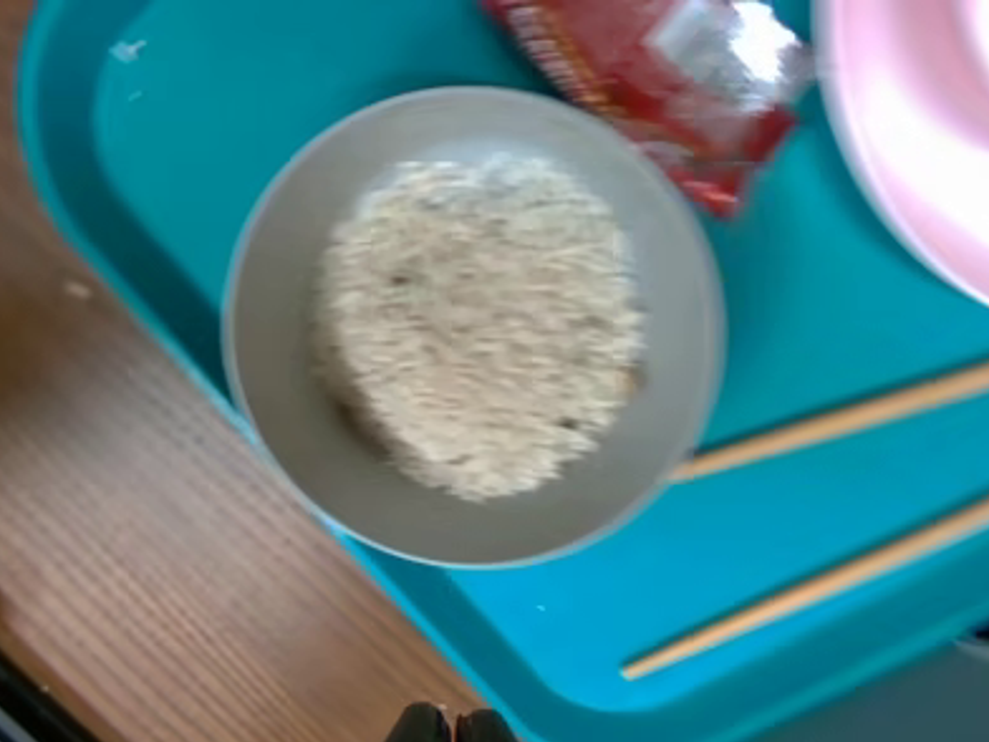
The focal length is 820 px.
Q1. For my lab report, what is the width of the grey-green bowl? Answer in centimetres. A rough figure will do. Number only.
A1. 12

